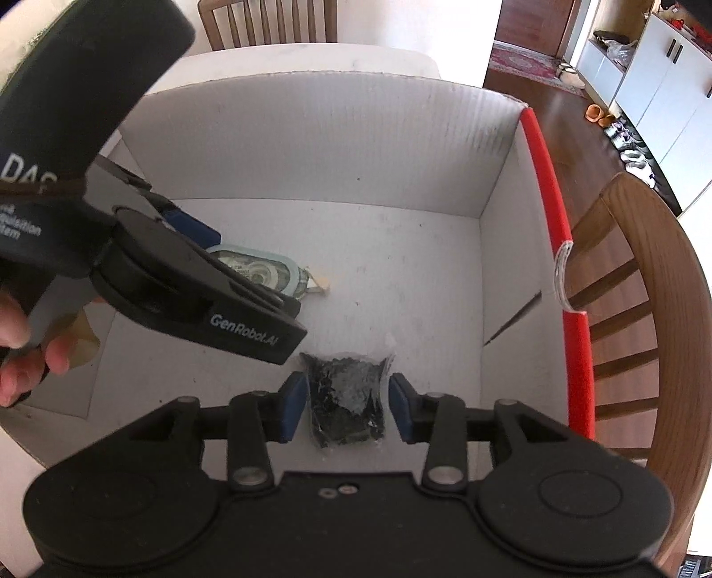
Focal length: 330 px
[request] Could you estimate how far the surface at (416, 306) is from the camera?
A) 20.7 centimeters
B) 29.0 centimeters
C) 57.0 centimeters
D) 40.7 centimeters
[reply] A)
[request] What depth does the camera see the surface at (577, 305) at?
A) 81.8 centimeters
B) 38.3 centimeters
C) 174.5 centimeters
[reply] B)
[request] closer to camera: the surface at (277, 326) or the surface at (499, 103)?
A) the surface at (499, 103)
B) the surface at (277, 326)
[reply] B)
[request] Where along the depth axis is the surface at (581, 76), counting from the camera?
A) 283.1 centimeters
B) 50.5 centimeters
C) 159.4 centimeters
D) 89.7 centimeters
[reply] C)
